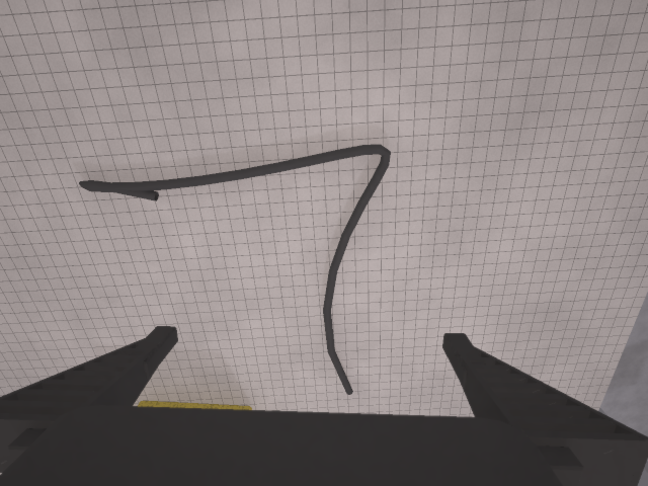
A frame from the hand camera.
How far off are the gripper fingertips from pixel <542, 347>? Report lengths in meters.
0.200
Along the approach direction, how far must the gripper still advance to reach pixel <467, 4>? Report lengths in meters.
0.064
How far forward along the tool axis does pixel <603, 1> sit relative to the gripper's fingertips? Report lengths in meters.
0.067
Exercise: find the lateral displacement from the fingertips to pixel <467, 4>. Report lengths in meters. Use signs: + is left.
-0.070
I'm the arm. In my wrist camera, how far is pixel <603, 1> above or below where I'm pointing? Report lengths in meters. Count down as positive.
-0.137
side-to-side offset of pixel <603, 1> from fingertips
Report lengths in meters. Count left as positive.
-0.133
